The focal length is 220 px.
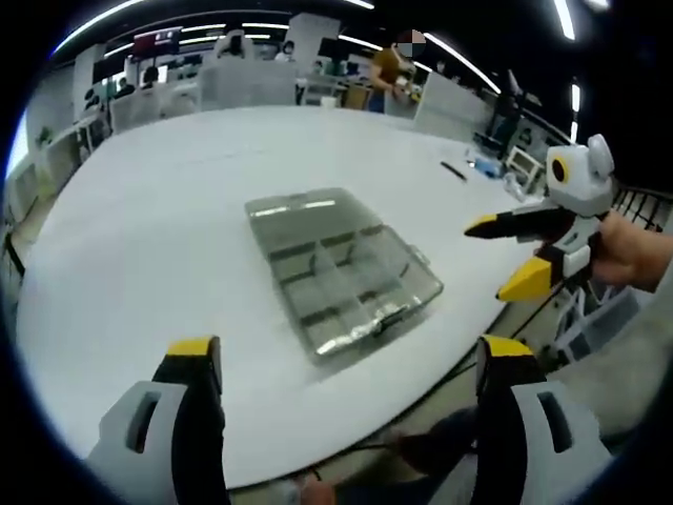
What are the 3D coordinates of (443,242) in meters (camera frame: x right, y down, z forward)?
(0.175, -0.004, 0.377)

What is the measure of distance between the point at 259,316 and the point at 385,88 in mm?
1626

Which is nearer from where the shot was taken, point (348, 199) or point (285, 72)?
point (348, 199)

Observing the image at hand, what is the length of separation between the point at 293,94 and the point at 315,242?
1238mm

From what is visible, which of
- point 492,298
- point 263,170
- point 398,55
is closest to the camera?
point 492,298

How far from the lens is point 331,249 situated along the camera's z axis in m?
0.269

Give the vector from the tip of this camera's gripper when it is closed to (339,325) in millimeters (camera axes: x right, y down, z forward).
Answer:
(-5, 36, 105)

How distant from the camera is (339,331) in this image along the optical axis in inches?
8.81

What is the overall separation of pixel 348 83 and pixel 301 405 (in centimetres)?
476.6

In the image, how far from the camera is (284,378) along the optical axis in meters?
0.176

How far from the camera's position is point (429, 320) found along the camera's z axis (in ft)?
0.836

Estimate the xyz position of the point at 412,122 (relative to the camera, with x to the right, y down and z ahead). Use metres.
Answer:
(0.456, -0.835, 1.323)

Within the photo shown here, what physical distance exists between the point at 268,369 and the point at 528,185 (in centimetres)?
133.0

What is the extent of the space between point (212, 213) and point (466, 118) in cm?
158.2

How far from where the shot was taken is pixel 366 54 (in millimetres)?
3379

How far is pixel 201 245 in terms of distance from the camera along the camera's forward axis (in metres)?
0.259

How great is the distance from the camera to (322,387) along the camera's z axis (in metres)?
0.177

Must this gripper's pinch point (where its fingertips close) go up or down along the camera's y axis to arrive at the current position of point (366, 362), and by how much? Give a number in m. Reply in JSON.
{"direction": "down", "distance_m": 0.069}

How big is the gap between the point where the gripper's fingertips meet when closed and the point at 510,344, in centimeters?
9.5

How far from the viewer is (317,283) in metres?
0.258

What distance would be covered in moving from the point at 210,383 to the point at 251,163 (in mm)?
469

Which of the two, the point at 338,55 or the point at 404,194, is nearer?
the point at 404,194

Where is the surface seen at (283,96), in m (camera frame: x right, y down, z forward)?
(-0.359, -0.848, 1.042)

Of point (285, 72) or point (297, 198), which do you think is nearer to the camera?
point (297, 198)

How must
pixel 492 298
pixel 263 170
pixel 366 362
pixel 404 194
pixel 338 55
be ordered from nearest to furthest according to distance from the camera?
pixel 366 362 < pixel 492 298 < pixel 263 170 < pixel 404 194 < pixel 338 55

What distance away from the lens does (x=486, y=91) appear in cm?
348.4

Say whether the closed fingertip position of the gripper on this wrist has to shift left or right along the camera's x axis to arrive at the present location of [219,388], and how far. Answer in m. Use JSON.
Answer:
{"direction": "left", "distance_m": 0.056}
